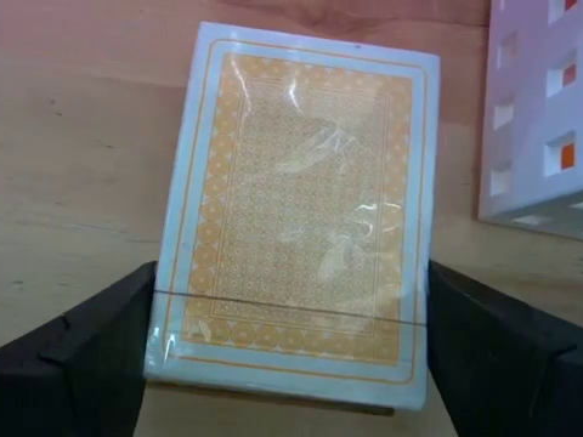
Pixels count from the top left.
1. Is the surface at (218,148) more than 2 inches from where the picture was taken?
Yes.
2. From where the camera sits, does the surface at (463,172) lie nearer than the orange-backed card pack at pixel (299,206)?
No.
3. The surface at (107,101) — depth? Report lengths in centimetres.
11.1 centimetres.
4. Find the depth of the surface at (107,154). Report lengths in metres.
0.109 metres.
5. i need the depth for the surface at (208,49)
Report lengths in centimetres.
10.0 centimetres.
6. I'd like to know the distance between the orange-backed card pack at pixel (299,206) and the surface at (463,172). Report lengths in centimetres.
5.7 centimetres.
